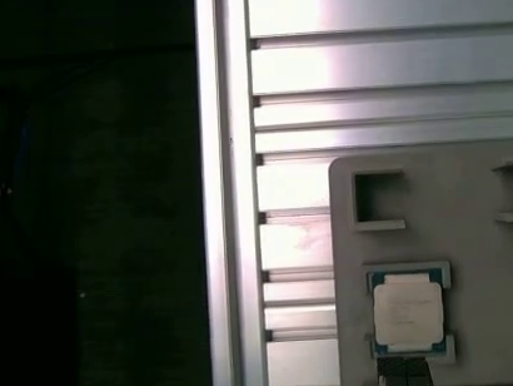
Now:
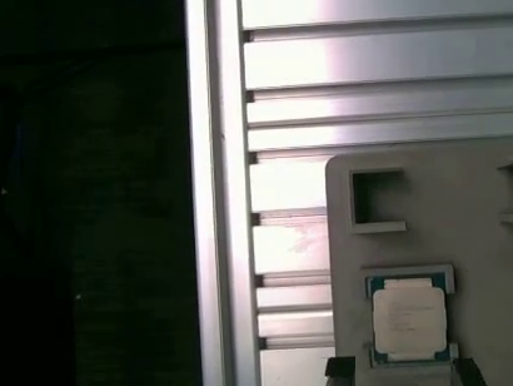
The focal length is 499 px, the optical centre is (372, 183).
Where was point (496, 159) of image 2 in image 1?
[491, 161]
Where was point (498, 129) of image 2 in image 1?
[493, 133]
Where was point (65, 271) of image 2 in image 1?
[70, 269]
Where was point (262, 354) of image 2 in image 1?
[268, 346]
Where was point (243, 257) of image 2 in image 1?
[250, 254]
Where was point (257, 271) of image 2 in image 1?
[263, 267]
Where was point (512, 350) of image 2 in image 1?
[505, 342]
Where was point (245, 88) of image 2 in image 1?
[252, 93]
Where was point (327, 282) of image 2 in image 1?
[330, 278]
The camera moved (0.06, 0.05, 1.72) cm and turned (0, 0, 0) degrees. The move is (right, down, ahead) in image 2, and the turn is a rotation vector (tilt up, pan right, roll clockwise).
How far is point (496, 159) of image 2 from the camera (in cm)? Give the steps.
Match in image 1: (491, 161)
Lens distortion: small
Corrected for the turn = (491, 161) rotated by (0, 0, 0) degrees = (491, 161)
Shift in x = 491 - 496 = -5 px, too small to triangulate
Depth ≈ 31.4 cm
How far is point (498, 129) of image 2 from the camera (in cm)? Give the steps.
Match in image 1: (493, 133)
Lens distortion: small
Corrected for the turn = (493, 133) rotated by (0, 0, 0) degrees = (493, 133)
Shift in x = 493 - 498 = -5 px, too small to triangulate
Depth ≈ 32.1 cm
